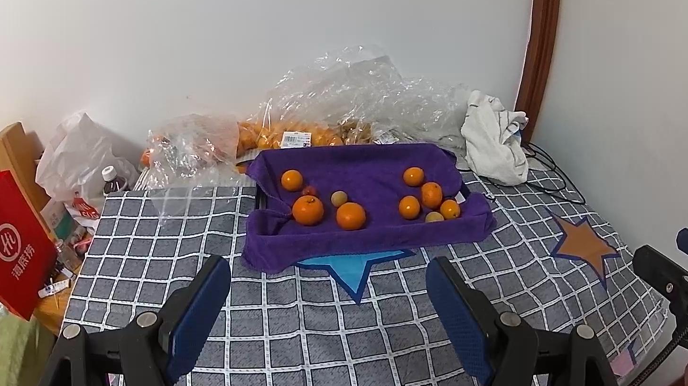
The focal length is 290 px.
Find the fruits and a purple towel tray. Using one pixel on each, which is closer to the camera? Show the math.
Fruits: at (351, 216), depth ≈ 38.8 cm
Purple towel tray: at (367, 194), depth ≈ 46.3 cm
Depths: 38.8 < 46.3
Closer: fruits
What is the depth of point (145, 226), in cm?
38.5
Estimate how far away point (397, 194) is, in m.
0.462
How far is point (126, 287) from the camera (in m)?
0.296
